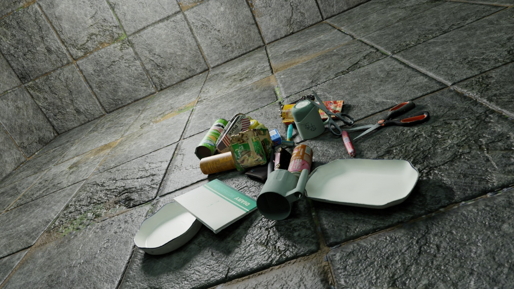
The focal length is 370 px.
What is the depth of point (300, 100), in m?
1.401
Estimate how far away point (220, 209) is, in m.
0.977
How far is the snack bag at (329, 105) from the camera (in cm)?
129.7
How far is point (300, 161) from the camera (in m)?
0.961
